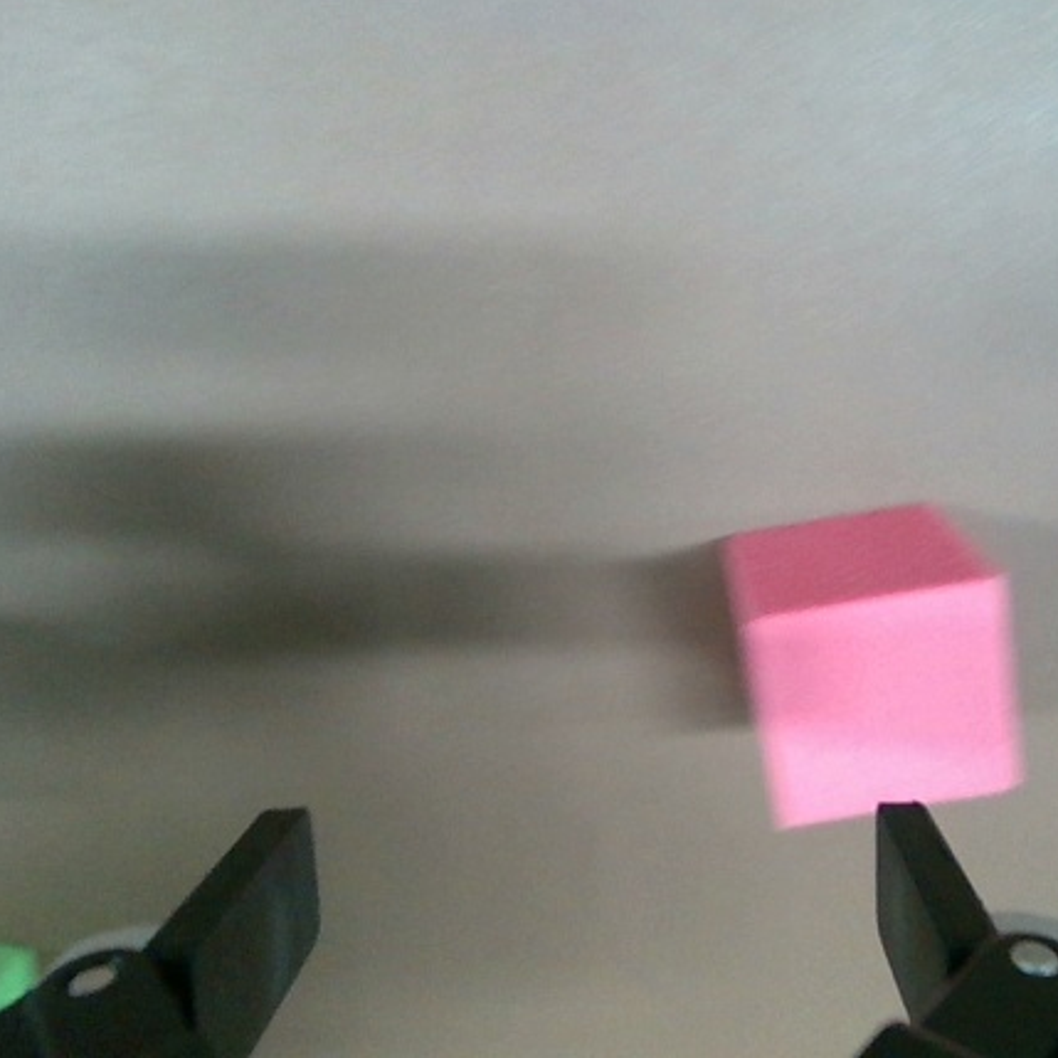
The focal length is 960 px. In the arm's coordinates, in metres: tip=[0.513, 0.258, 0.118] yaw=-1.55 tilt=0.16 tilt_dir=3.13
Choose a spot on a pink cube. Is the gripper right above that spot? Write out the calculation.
Pink cube: at (871, 620)
Going straight down, the gripper lands at: (622, 558)
Offset right in the picture ≈ 0.061 m
Offset up in the picture ≈ 0.005 m, ignoring height (the point only appears below the landing spot because of the viewpoint)
Picture right, in the arm's axes = (cos(yaw), sin(yaw)) = (cos(-1.55), sin(-1.55)) = (0.021, -1.000)
Picture up, in the arm's axes = (-sin(yaw), cos(yaw)) = (1.000, 0.021)
Move = offset right × picture right + offset up × picture up = 0.061 × (0.021, -1.000) + 0.005 × (1.000, 0.021) = (0.006, -0.061) m
Goal = tip + move = (0.513, 0.258) + (0.006, -0.061) = (0.519, 0.197) m
Distance to move = √(0.006² + (-0.061)²) = 0.061 m
Lined up (within 0.02 m)? 0.061 ≥ 0.02, so no
